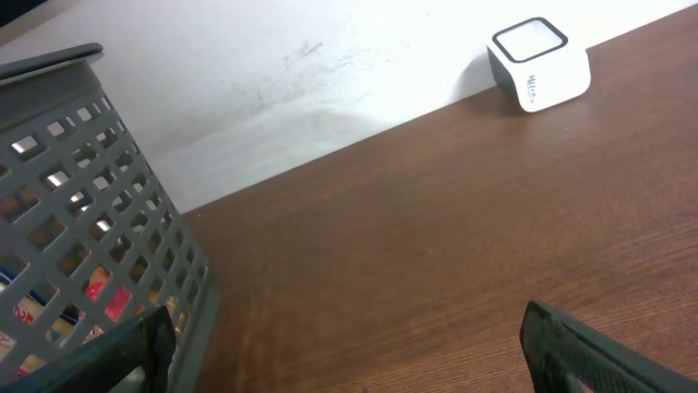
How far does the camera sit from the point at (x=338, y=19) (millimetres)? 532 mm.
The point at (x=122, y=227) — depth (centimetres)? 31.8 cm.
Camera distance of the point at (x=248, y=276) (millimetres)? 437 mm.
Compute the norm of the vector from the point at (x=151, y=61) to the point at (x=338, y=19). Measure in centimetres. 30.1 cm.
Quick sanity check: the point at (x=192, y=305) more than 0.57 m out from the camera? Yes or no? No.
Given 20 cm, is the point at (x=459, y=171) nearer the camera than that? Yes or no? No.
